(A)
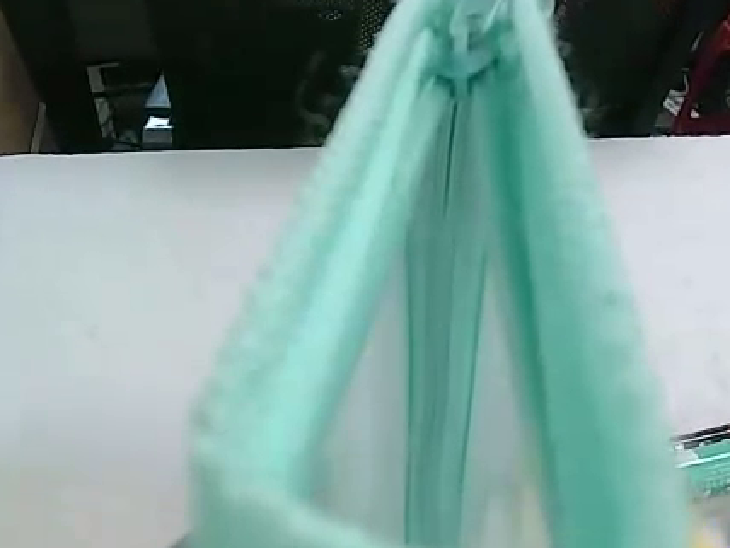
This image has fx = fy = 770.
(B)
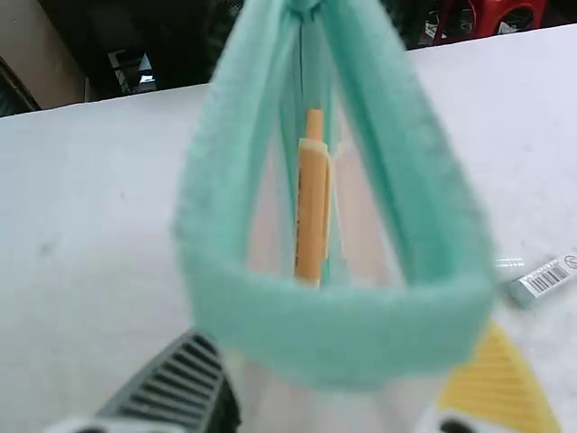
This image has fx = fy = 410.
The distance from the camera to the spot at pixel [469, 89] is 44 cm.
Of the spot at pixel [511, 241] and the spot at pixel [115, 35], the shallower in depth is the spot at pixel [511, 241].
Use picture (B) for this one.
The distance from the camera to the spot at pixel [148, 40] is 57 cm.
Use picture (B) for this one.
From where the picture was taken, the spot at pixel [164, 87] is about 64 cm away.
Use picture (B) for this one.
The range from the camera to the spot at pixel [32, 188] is 37 cm.
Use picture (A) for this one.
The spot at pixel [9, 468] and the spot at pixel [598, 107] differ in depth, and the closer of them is the spot at pixel [9, 468].
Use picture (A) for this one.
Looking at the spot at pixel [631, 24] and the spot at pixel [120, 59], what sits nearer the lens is the spot at pixel [631, 24].
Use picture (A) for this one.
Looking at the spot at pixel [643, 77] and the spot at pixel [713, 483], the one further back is the spot at pixel [643, 77].
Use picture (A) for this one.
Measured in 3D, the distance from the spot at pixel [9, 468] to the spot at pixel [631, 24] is 52 cm.
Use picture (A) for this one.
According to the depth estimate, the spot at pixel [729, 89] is 185 cm from the camera.
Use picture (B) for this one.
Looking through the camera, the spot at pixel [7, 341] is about 27 cm away.
